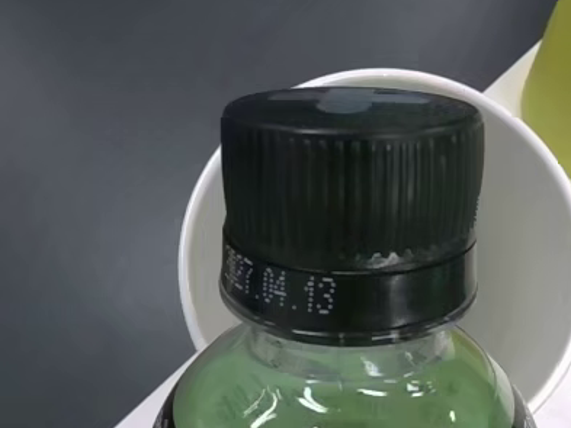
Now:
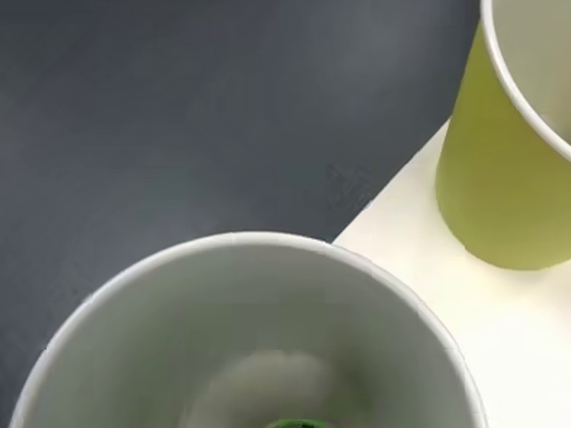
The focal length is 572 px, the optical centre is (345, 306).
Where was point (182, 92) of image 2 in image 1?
[259, 46]
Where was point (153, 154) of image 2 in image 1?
[229, 104]
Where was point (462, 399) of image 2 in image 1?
out of view
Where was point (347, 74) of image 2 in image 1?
[419, 36]
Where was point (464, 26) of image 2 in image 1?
out of view
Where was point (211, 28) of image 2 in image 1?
out of view
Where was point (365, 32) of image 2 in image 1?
out of view
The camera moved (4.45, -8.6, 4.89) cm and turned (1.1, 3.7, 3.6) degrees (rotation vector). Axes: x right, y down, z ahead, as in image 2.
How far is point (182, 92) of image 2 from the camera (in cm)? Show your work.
Match in image 1: (259, 46)
Lens distortion: small
Without the rotation = (259, 46) rotated by (-1.1, -3.7, -3.6) degrees = (206, 63)
Parallax in y = 63 - 92 = -29 px
Pixels from centre = 63 - 306 = -243 px
Depth = (focal length * move down - pixels from centre * move ahead) / parallax = (572 * (-8.6) - (-243) * 4.89) / (-29) = (-4919.2 - (-1188.27)) / (-29) = -3730.93 / (-29) = 128.7 cm
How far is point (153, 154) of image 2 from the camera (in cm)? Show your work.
Match in image 1: (229, 104)
Lens distortion: small
Without the rotation = (229, 104) rotated by (-1.1, -3.7, -3.6) degrees = (179, 122)
Parallax in y = 122 - 154 = -32 px
Pixels from centre = 122 - 306 = -184 px
Depth = (focal length * move down - pixels from centre * move ahead) / parallax = (572 * (-8.6) - (-184) * 4.89) / (-32) = (-4919.2 - (-899.76)) / (-32) = -4019.44 / (-32) = 125.6 cm
